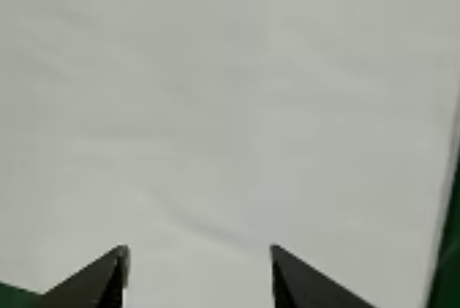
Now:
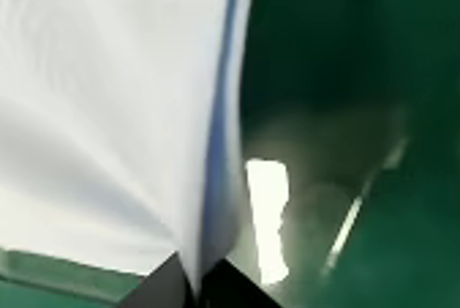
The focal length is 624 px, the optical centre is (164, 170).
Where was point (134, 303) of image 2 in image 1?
on the gripper
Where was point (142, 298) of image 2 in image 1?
on the gripper
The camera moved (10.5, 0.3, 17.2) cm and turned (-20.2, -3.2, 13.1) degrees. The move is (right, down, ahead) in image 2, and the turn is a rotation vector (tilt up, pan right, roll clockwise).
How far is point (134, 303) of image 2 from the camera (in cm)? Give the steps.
Same point in image 1: it moves with the camera, so can't triangulate
Depth ≈ 12.7 cm
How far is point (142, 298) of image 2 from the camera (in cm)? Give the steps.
Same point in image 1: it moves with the camera, so can't triangulate
Depth ≈ 13.0 cm
